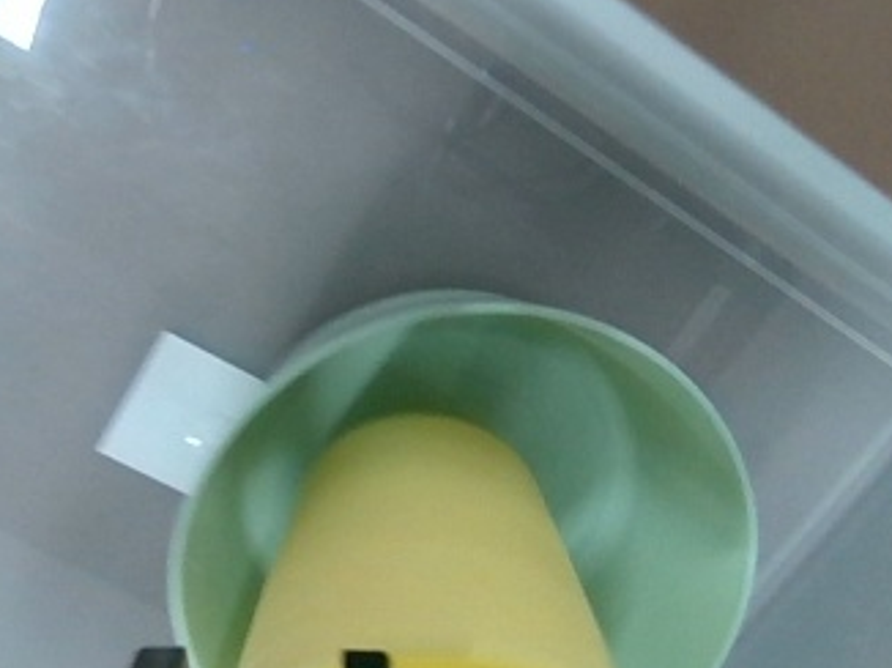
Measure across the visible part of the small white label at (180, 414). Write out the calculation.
Physical size ≈ 3.3 cm
Opposite edges: (146, 474), (214, 356)
Size in the image = √((214 - 146)² + (474 - 356)²) = 136 px
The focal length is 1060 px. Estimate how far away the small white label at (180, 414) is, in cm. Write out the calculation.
Depth = focal length × physical size / size in the image = 1060 × 3.3 / 136 = 25.7 cm
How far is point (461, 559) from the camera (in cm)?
18.6
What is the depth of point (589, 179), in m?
0.231
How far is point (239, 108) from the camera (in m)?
0.219
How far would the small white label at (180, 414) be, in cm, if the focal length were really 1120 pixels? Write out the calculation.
Depth = focal length × physical size / size in the image = 1120 × 3.3 / 136 = 27.2 cm
